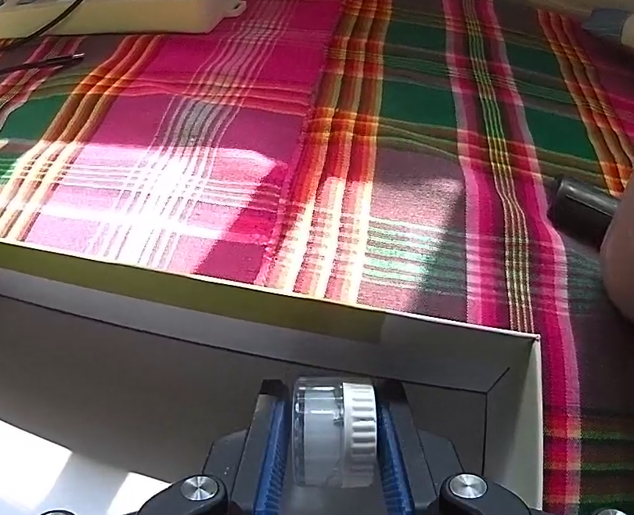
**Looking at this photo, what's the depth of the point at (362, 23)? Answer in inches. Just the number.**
10.9

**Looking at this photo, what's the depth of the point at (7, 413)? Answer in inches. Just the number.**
4.8

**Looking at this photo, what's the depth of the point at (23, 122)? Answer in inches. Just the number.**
8.4

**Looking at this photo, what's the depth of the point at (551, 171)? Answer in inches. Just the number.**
7.8

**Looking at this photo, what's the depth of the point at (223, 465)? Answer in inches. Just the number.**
3.3

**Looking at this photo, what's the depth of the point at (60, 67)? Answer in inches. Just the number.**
9.6

